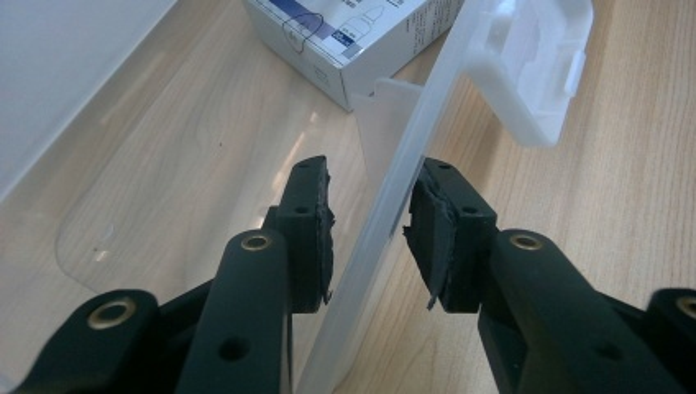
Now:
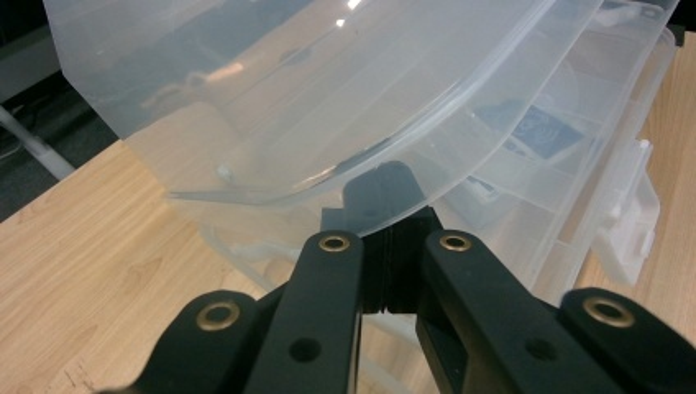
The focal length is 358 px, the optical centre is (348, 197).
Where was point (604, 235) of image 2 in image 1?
[495, 60]
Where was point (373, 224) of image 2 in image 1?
moved
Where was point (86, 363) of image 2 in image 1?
out of view
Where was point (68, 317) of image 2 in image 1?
out of view
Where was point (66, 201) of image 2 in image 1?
out of view
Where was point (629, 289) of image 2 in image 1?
[558, 152]
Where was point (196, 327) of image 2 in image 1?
on the gripper
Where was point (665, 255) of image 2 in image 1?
[603, 95]
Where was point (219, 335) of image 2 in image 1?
on the gripper
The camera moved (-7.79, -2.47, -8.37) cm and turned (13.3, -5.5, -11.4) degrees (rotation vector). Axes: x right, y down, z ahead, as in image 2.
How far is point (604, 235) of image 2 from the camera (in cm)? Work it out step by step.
Match in image 1: (495, 60)
Lens distortion: small
Corrected for the turn = (495, 60) rotated by (-13.3, 5.5, 11.4) degrees = (544, 179)
Parallax in x = 544 - 604 = -60 px
Pixels from centre = 544 - 348 = 196 px
Depth = (focal length × move right - pixels from centre × move ahead) / parallax = (358 × (-7.79) - 196 × (-8.37)) / (-60) = (-2788.82 - (-1640.52)) / (-60) = -1148.3 / (-60) = 19.1 cm
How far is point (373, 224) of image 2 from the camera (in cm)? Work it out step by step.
Match in image 1: it moved, so can't triangulate
Depth by eye ≈ 9.4 cm
